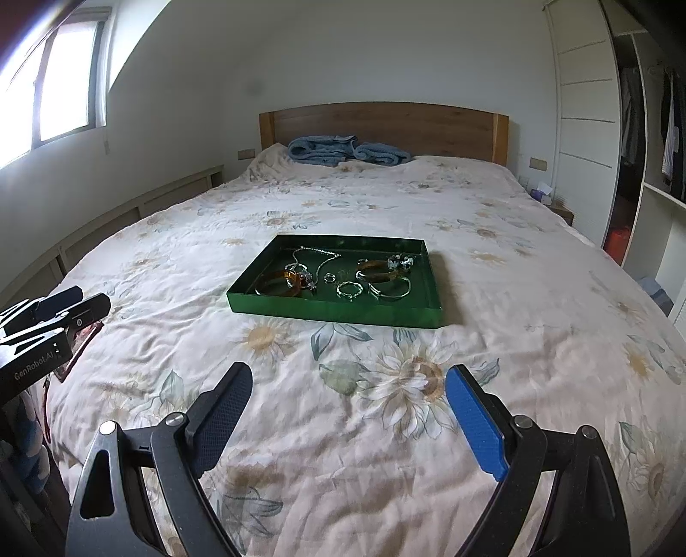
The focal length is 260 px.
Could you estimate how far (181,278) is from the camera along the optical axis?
45.7 centimetres

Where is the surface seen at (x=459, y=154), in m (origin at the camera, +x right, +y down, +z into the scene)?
(0.775, -0.972, 1.562)

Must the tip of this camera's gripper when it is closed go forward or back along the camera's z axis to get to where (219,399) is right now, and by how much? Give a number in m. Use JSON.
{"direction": "back", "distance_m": 0.049}

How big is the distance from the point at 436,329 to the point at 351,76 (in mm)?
1952

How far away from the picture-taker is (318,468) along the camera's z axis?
0.187 meters

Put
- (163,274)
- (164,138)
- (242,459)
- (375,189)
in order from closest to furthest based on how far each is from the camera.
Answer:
1. (242,459)
2. (163,274)
3. (375,189)
4. (164,138)

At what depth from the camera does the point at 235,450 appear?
0.642 feet

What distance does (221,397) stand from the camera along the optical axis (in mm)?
82

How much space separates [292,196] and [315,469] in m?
0.958

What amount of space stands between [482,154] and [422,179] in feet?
2.521

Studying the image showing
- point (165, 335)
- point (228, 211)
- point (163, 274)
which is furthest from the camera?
point (228, 211)

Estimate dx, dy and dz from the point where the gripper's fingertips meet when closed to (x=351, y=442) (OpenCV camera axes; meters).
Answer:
(0.001, 0.098, 0.081)

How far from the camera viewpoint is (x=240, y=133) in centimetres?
178.5

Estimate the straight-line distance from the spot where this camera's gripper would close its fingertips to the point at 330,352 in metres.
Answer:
0.177

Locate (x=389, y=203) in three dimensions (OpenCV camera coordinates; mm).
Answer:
(133, -288, 824)

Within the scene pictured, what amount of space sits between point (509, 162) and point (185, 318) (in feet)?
7.106

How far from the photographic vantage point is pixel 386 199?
87.2cm

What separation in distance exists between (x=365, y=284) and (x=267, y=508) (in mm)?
340

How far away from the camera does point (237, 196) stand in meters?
1.066

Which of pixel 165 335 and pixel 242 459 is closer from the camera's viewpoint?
pixel 242 459

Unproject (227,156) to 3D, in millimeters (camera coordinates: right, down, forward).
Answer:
(-1057, -1182, 1911)

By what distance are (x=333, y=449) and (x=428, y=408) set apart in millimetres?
99

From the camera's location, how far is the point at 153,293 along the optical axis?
418mm

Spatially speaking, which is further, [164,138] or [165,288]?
[164,138]

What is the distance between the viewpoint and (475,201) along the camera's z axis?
0.893 meters

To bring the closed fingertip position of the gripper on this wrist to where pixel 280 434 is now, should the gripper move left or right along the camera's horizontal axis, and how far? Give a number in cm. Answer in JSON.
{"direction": "left", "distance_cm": 6.5}

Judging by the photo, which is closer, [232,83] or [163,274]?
[163,274]
